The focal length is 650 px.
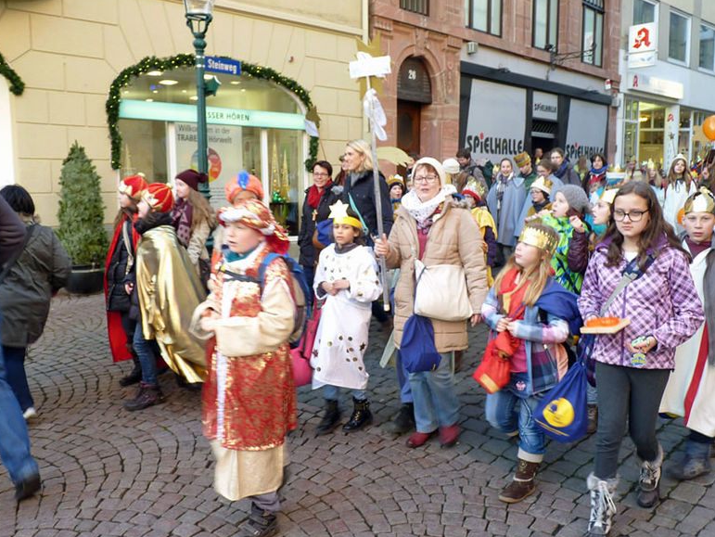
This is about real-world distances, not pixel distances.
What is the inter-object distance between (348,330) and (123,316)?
6.53 feet

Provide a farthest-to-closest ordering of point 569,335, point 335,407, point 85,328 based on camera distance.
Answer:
point 85,328, point 335,407, point 569,335

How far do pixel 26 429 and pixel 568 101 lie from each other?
18884 mm

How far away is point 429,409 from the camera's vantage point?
14.4ft

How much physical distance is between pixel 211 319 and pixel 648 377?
2.10 meters

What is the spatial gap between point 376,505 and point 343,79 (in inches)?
434

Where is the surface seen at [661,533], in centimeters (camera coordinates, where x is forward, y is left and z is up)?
(328, -153, -133)

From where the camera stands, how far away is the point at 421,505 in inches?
141

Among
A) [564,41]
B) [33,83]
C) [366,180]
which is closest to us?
[366,180]

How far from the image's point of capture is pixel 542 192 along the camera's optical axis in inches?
271

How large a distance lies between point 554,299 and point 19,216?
3.65 meters

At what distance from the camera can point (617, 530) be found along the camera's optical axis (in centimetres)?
332

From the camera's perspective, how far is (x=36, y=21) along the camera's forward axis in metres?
9.33

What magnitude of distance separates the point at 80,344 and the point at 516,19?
47.8 ft

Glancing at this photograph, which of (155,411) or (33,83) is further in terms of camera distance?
(33,83)

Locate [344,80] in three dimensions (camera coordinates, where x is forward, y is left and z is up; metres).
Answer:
(13.35, 0.26, 3.84)

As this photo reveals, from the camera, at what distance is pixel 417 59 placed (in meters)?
15.1

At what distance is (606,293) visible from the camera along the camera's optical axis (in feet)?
10.8

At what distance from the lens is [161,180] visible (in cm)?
1128

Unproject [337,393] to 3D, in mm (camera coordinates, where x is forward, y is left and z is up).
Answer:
(4678, 146, -894)

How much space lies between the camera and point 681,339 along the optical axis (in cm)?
302

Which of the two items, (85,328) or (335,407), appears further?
(85,328)

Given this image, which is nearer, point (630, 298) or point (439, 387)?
point (630, 298)
